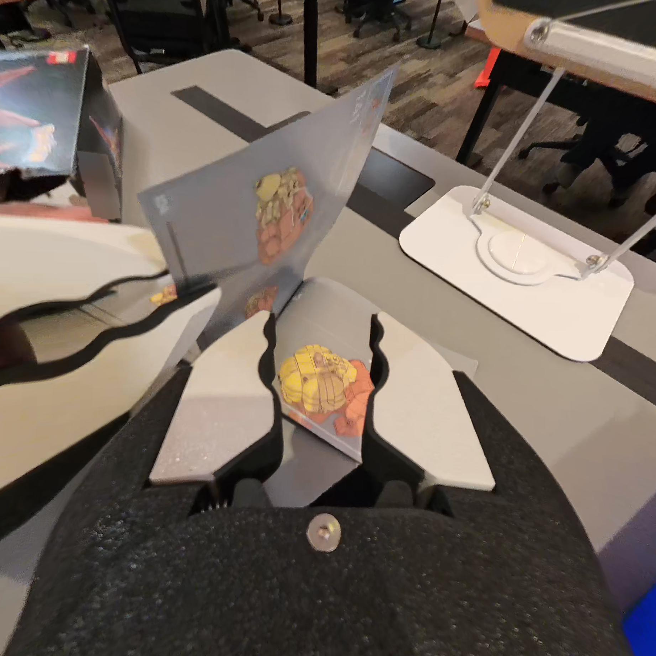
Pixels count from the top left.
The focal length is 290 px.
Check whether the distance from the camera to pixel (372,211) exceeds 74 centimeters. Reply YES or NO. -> NO
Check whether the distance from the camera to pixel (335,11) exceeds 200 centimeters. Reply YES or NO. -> YES
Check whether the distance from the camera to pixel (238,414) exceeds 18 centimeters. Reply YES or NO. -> NO
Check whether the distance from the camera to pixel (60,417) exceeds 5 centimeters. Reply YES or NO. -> YES
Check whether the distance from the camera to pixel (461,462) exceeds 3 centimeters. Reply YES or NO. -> YES
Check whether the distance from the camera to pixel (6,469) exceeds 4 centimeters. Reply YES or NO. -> YES
